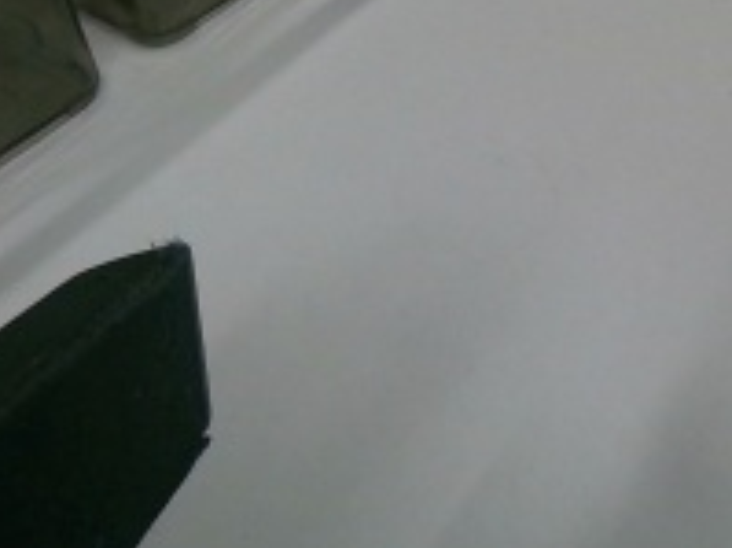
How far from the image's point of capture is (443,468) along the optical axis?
0.494 ft

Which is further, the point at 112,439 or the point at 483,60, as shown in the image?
the point at 483,60

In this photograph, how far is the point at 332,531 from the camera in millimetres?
146

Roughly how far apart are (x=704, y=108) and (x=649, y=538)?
120 millimetres

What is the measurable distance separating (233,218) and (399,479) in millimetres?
75

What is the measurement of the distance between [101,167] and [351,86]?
65mm

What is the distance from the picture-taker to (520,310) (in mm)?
169

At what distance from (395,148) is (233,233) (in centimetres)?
4.5

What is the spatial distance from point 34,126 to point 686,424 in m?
0.166

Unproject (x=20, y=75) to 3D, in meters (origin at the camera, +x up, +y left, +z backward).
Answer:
(0.046, 0.078, -0.198)

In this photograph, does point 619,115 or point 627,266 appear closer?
point 627,266

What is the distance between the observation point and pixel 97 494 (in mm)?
78

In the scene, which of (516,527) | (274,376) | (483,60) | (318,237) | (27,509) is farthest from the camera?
(483,60)

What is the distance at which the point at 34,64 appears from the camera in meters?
0.200

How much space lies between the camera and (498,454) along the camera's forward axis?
0.151 metres

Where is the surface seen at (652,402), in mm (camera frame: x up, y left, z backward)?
(-26, -57, -154)

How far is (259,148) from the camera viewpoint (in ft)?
0.671

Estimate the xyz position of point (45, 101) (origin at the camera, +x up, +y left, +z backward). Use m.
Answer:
(0.042, 0.076, -0.207)

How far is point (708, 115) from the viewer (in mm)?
200

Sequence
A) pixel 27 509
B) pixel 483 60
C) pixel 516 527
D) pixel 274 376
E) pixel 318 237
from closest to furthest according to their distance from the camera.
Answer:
pixel 27 509
pixel 516 527
pixel 274 376
pixel 318 237
pixel 483 60

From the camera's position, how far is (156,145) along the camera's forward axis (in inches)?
8.17

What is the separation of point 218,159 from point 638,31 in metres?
0.126

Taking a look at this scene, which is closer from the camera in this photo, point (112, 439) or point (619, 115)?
point (112, 439)
